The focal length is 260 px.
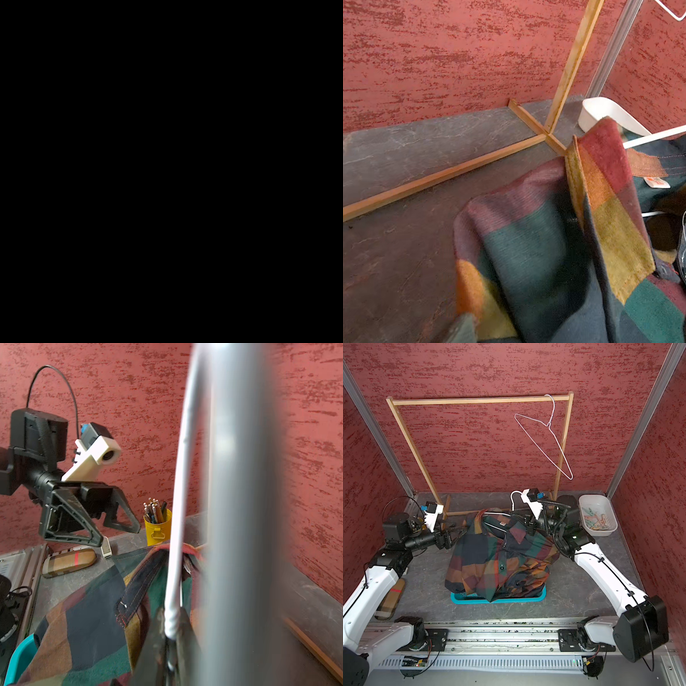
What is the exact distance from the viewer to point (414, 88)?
1.810 feet

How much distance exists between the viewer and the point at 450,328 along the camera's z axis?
8.9cm

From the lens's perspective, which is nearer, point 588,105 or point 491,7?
point 491,7

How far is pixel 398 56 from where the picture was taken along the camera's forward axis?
1.634 feet

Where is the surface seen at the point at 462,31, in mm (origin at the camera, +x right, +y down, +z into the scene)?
(-89, -244, 522)

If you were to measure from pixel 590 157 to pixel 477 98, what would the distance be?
52.8 cm

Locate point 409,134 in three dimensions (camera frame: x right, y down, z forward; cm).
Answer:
(-18.8, -6.5, 55.8)

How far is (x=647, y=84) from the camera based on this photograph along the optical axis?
2.486ft

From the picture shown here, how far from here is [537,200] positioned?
6.42 inches

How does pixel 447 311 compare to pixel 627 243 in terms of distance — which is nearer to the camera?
pixel 627 243

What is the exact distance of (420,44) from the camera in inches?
19.75

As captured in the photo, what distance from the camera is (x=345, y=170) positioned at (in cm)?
47.1

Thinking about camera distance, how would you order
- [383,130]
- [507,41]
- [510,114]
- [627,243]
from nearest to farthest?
[627,243] < [383,130] < [507,41] < [510,114]

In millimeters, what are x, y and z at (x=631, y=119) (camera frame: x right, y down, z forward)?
(363, -155, 752)

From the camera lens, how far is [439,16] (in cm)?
48.5

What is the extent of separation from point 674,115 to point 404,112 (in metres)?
0.71

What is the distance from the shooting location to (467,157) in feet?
1.81

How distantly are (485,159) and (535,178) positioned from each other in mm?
373

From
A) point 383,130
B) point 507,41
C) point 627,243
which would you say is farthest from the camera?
point 507,41

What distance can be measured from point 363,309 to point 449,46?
1.357ft

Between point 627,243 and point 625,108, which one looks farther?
point 625,108

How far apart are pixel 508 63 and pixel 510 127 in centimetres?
13.9

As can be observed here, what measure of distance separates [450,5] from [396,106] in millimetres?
200
